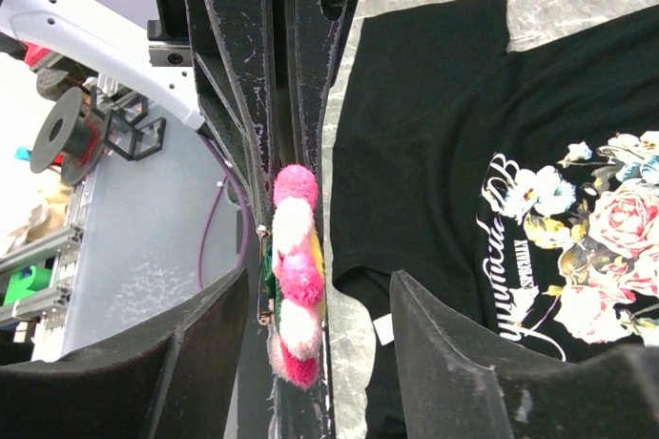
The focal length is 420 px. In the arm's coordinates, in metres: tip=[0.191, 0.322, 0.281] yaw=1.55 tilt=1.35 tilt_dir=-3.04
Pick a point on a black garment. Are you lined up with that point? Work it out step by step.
Black garment: at (600, 212)
Where the gripper would land if lowered straight down: (476, 365)
Error right in the image ≈ 0.123 m
Error up in the image ≈ 0.118 m
Image right, in the arm's axes = (cos(yaw), sin(yaw)) = (cos(1.55), sin(1.55)) = (0.021, 1.000)
Image up, in the arm's axes = (-sin(yaw), cos(yaw)) = (-1.000, 0.021)
Move = error right * image right + error up * image up = 0.123 * (0.021, 1.000) + 0.118 * (-1.000, 0.021) = (-0.115, 0.125) m
Goal = tip + move = (0.191, 0.322) + (-0.115, 0.125) = (0.076, 0.447) m
Distance to move = sqrt((-0.115)^2 + 0.125^2) = 0.170 m
Lined up (within 0.02 m)? 0.170 >= 0.02, so no
